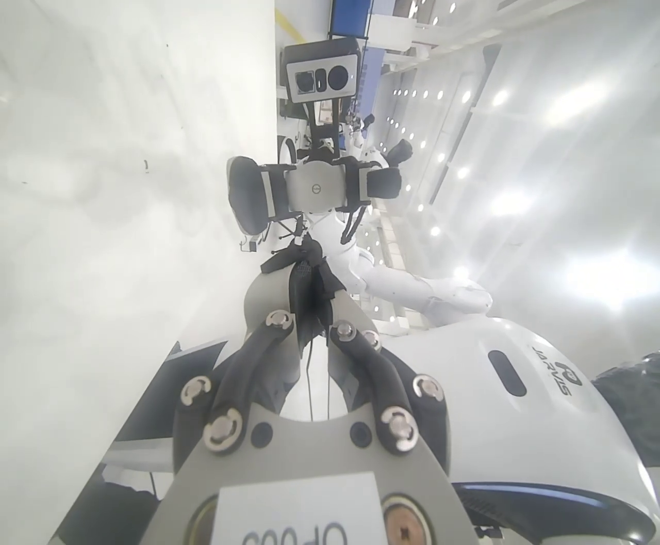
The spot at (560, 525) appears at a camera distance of 11 inches.
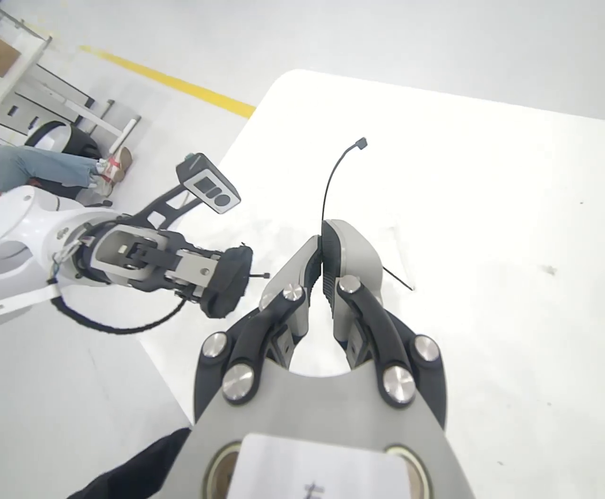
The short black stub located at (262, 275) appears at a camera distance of 13 inches.
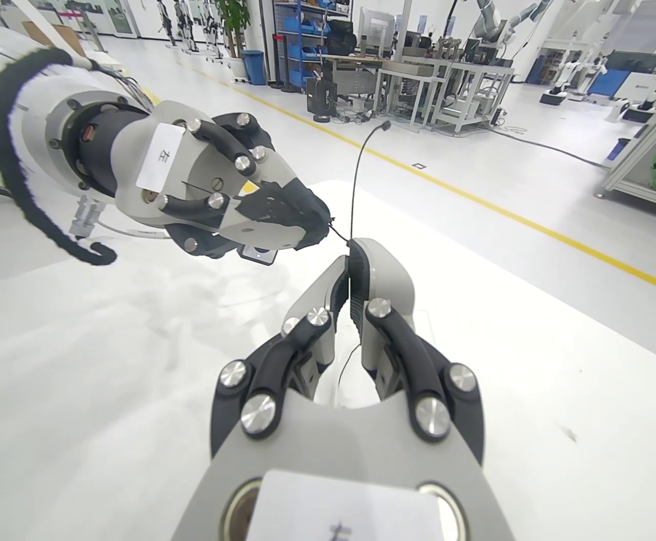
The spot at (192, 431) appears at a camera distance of 7 inches.
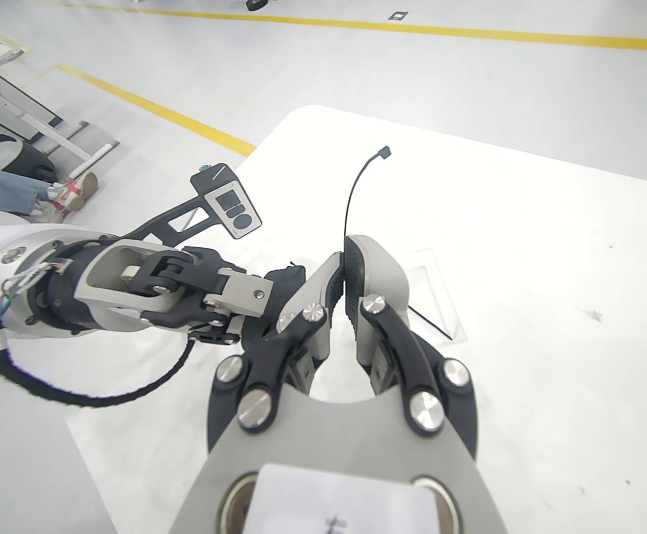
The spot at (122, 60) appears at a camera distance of 107 inches.
